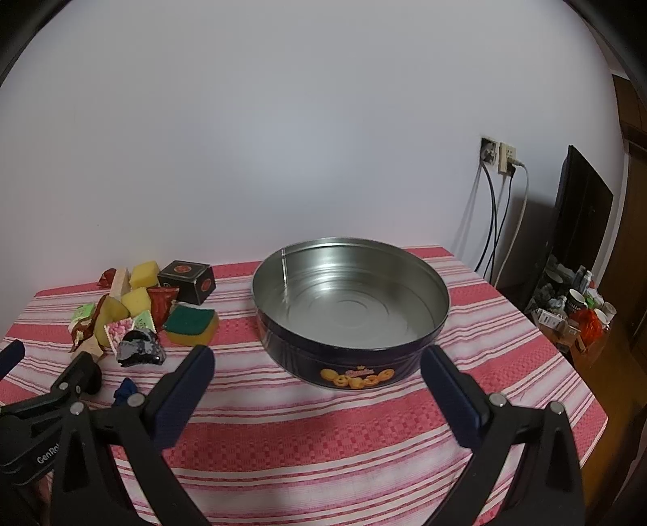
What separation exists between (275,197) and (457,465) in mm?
485

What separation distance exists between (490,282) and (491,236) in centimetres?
18.7

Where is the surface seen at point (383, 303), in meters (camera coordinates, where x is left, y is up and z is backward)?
(-0.107, -0.045, -0.385)

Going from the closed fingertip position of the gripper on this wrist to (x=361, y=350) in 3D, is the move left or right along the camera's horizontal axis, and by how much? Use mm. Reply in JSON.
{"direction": "right", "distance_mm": 40}

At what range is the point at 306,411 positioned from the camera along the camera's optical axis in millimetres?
231

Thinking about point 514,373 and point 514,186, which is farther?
point 514,186

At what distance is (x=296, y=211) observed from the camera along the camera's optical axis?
46.1cm

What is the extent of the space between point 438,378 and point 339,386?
183 millimetres

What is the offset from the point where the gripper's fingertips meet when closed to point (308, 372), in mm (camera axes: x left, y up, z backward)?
(10, -67, -122)

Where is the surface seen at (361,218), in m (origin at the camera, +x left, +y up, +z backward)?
(-0.093, 0.121, -0.504)

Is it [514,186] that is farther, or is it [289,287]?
[514,186]

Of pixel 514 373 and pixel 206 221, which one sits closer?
pixel 514 373

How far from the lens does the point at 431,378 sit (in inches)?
3.65

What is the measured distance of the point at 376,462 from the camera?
0.179m

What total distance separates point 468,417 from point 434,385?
0.028 metres

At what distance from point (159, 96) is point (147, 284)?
0.349 metres

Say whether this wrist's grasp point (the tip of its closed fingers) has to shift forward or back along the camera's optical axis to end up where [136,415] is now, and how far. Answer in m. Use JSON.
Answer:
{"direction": "back", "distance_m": 0.075}

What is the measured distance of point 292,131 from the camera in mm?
380

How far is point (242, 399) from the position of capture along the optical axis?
239 mm

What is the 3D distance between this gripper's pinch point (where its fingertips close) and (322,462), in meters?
0.146

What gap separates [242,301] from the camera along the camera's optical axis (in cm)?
39.0

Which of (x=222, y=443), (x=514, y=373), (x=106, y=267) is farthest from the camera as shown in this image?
(x=106, y=267)

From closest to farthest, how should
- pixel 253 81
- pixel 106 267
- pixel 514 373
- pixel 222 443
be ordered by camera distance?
pixel 222 443
pixel 514 373
pixel 253 81
pixel 106 267

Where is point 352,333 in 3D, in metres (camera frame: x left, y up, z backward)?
(-0.049, -0.080, -0.337)

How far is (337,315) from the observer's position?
14.41 inches

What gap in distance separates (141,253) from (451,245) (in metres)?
0.756

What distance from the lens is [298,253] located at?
16.42 inches
